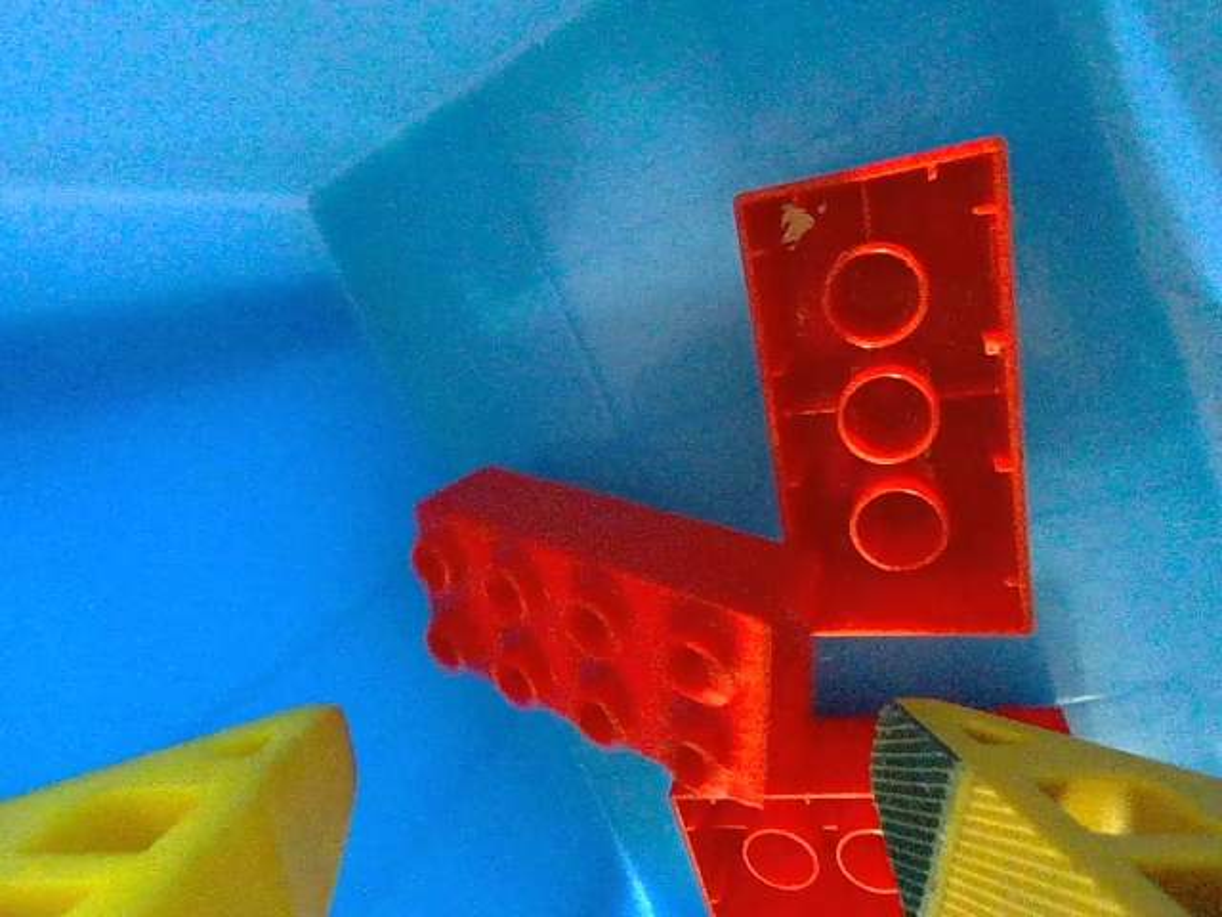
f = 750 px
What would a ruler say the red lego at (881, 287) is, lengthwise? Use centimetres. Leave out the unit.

6.4

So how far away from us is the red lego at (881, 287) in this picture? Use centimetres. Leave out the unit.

10.6

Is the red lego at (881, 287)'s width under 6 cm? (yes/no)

yes

